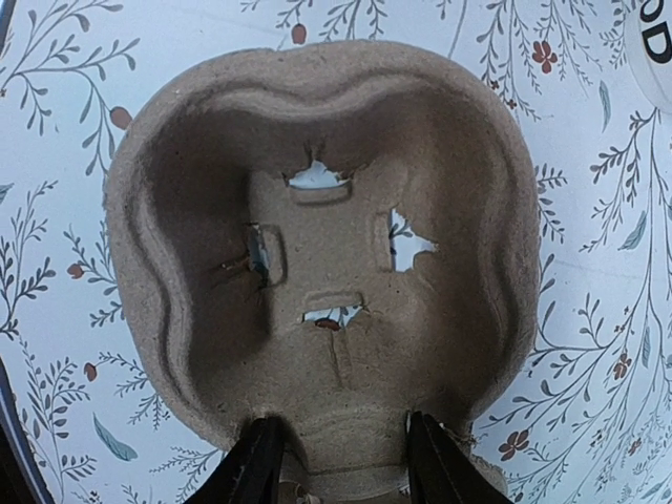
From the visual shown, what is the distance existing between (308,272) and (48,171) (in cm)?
11.1

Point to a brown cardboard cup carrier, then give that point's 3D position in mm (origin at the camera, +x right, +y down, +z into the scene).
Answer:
(336, 210), at (0, -13, 117)

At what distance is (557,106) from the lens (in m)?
0.121

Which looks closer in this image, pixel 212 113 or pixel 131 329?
pixel 212 113

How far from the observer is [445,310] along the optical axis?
11.0 cm

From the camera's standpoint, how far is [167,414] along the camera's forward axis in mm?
126

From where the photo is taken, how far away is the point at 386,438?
0.285 feet

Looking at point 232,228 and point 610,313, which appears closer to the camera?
point 232,228

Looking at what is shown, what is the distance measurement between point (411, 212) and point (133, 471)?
17.1 centimetres

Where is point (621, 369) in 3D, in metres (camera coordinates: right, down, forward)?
(0.156, 0.066, 0.146)

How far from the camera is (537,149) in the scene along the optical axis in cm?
12.2

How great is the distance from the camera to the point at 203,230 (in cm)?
9.3

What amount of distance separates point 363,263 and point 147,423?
11.4 centimetres

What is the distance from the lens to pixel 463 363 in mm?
100

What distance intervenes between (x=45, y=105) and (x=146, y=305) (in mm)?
103

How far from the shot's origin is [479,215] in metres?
0.091

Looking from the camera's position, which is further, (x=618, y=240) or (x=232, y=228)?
(x=618, y=240)

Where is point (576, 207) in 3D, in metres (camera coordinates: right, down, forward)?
(0.102, -0.018, 0.128)
